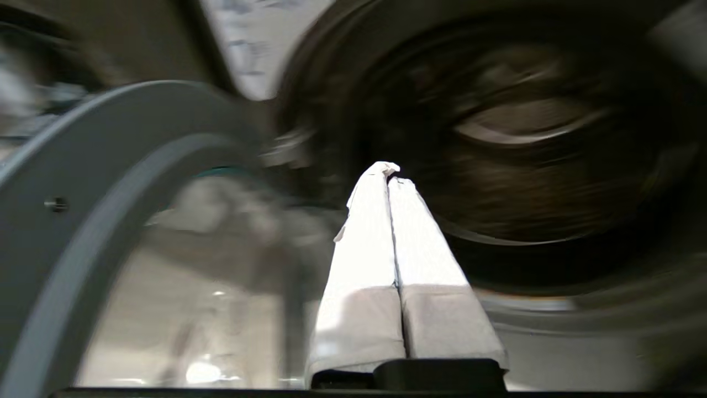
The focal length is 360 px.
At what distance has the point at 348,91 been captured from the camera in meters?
0.378
